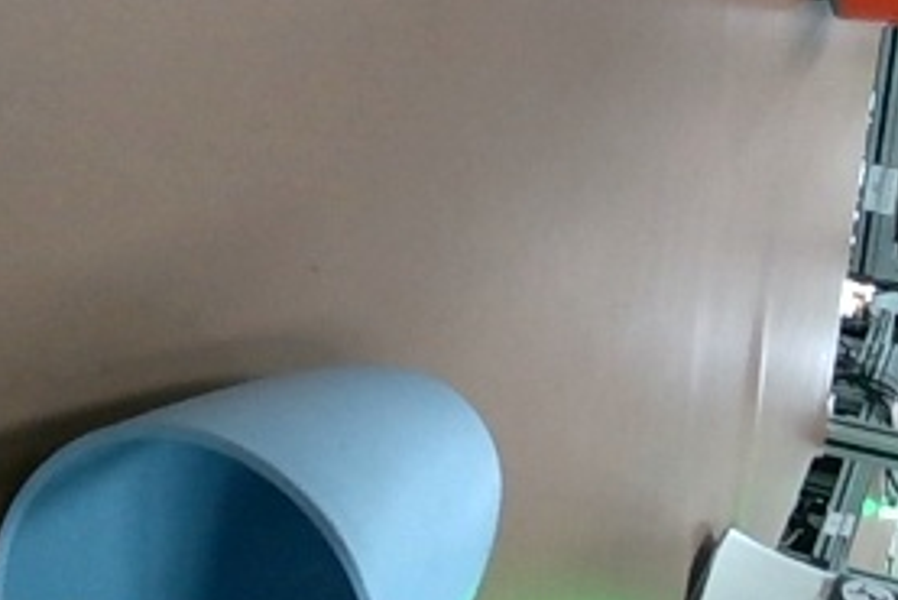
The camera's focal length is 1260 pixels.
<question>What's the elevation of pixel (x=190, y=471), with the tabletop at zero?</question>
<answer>It's 0 millimetres up.</answer>
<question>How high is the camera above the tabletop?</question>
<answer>It's 155 millimetres up.</answer>
